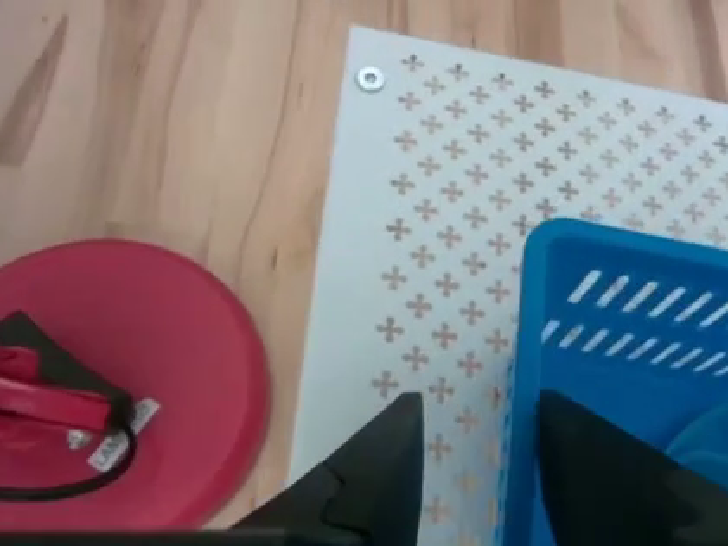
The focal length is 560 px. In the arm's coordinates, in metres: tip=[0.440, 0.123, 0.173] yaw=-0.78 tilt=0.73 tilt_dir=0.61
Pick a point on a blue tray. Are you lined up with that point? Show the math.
Blue tray: at (673, 329)
Spot straight below the gripper: (444, 446)
Error right in the picture ≈ 0.057 m
Error up in the picture ≈ 0.029 m
Picture right, in the arm's axes = (cos(yaw), sin(yaw)) = (cos(-0.78), sin(-0.78)) = (0.711, -0.703)
Picture up, in the arm's axes = (-sin(yaw), cos(yaw)) = (0.703, 0.711)
Move = error right × picture right + error up × picture up = 0.057 × (0.711, -0.703) + 0.029 × (0.703, 0.711) = (0.061, -0.019) m
Target = tip + move = (0.440, 0.123) + (0.061, -0.019) = (0.501, 0.104) m
Distance to move = √(0.061² + (-0.019)²) = 0.064 m
Lined up (within 0.02 m)? 0.064 ≥ 0.02, so no
